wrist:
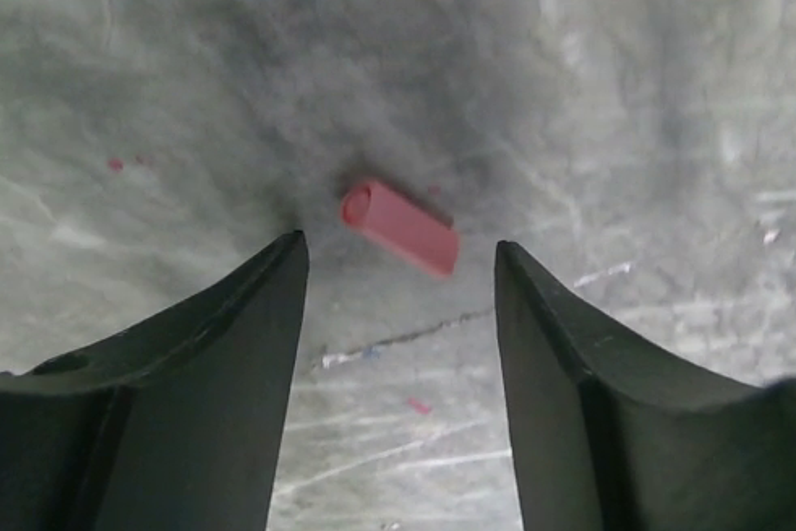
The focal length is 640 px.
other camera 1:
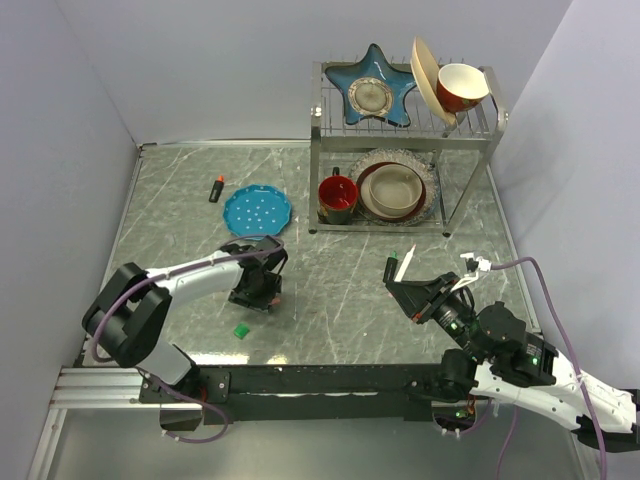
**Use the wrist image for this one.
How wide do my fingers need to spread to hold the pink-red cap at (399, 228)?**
Around 1.2 centimetres.

